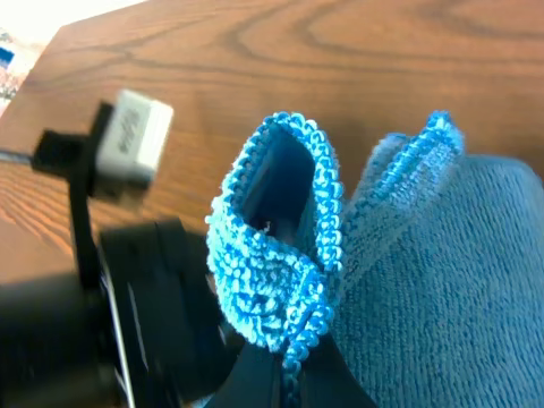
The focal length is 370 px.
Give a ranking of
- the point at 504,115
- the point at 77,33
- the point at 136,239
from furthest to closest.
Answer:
1. the point at 77,33
2. the point at 504,115
3. the point at 136,239

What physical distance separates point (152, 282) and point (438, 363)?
104mm

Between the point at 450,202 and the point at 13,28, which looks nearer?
the point at 450,202

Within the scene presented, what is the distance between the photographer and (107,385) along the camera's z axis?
121mm

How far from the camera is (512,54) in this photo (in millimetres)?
200

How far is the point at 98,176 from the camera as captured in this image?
0.477ft

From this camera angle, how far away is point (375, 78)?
0.808 ft

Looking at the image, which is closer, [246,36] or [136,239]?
[136,239]

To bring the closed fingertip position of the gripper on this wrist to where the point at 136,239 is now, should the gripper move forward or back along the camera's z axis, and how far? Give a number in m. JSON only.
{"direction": "forward", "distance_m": 0.023}

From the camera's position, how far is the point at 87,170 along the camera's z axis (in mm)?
144

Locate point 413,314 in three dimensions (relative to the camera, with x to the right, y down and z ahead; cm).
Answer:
(5.4, 4.2, 13.8)

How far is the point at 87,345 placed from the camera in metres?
0.121

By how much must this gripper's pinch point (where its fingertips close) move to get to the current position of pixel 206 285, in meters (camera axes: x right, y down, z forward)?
(-0.025, -0.006, 0.033)

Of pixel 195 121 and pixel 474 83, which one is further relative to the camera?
pixel 195 121

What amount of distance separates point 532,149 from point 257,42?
0.246 meters

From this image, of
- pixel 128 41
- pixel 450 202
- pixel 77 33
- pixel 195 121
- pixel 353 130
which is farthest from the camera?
pixel 77 33

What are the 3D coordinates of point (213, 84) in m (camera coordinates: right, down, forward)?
(-0.055, -0.112, 0.347)

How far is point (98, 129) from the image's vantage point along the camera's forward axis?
0.493ft

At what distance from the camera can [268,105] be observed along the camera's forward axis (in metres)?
0.294

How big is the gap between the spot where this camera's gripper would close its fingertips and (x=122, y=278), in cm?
5.2

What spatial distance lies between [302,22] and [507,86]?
7.20 inches

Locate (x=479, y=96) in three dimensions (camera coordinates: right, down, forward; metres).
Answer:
(0.117, -0.060, 0.201)

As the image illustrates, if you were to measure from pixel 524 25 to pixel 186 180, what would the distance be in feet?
0.835

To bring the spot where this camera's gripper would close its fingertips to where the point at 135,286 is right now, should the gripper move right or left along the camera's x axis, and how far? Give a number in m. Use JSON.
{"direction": "left", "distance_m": 0.045}

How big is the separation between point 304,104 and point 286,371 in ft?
0.754

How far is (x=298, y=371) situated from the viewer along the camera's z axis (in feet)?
0.218

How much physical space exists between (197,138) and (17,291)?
21.7cm
